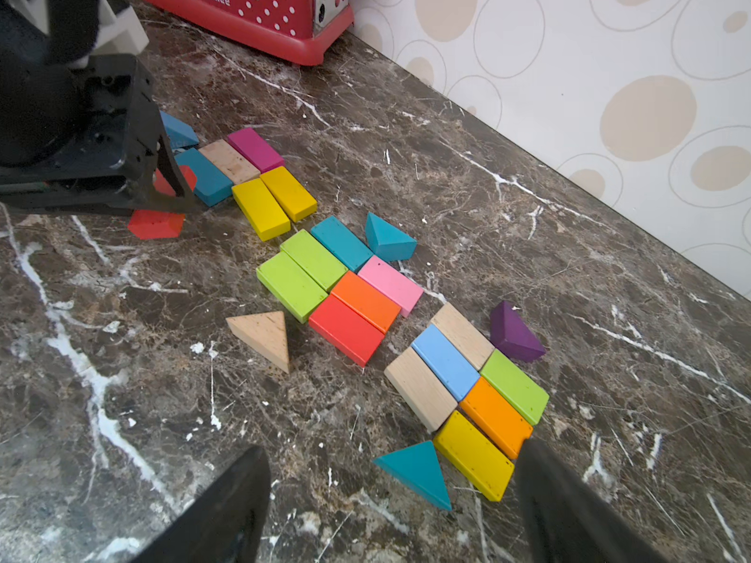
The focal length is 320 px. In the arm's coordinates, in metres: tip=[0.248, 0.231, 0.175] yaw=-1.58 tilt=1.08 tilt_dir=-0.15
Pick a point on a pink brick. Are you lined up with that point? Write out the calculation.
Pink brick: at (398, 288)
Spot straight below the gripper: (342, 487)
Offset right in the picture ≈ 0.037 m
Offset up in the picture ≈ 0.151 m
Picture right, in the arm's axes = (cos(yaw), sin(yaw)) = (cos(-1.58), sin(-1.58)) = (-0.009, -1.000)
Picture up, in the arm's axes = (-sin(yaw), cos(yaw)) = (1.000, -0.009)
Move = offset right × picture right + offset up × picture up = 0.037 × (-0.009, -1.000) + 0.151 × (1.000, -0.009) = (0.151, -0.038) m
Target = tip + move = (0.248, 0.231) + (0.151, -0.038) = (0.399, 0.193) m
Distance to move = √(0.151² + (-0.038)²) = 0.156 m
Lined up (within 0.02 m)? 0.156 ≥ 0.02, so no
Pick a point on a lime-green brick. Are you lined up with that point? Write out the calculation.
Lime-green brick: at (304, 248)
Spot straight below the gripper: (342, 487)
Offset right in the picture ≈ -0.055 m
Offset up in the picture ≈ 0.178 m
Picture right, in the arm's axes = (cos(yaw), sin(yaw)) = (cos(-1.58), sin(-1.58)) = (-0.009, -1.000)
Picture up, in the arm's axes = (-sin(yaw), cos(yaw)) = (1.000, -0.009)
Move = offset right × picture right + offset up × picture up = -0.055 × (-0.009, -1.000) + 0.178 × (1.000, -0.009) = (0.178, 0.053) m
Target = tip + move = (0.248, 0.231) + (0.178, 0.053) = (0.426, 0.284) m
Distance to move = √(0.178² + 0.053²) = 0.186 m
Lined up (within 0.02 m)? 0.186 ≥ 0.02, so no
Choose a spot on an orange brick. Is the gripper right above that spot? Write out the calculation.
Orange brick: at (493, 414)
Spot straight below the gripper: (342, 487)
Offset right in the picture ≈ 0.119 m
Offset up in the picture ≈ 0.050 m
Picture right, in the arm's axes = (cos(yaw), sin(yaw)) = (cos(-1.58), sin(-1.58)) = (-0.009, -1.000)
Picture up, in the arm's axes = (-sin(yaw), cos(yaw)) = (1.000, -0.009)
Move = offset right × picture right + offset up × picture up = 0.119 × (-0.009, -1.000) + 0.050 × (1.000, -0.009) = (0.049, -0.119) m
Target = tip + move = (0.248, 0.231) + (0.049, -0.119) = (0.297, 0.112) m
Distance to move = √(0.049² + (-0.119)²) = 0.129 m
Lined up (within 0.02 m)? 0.129 ≥ 0.02, so no
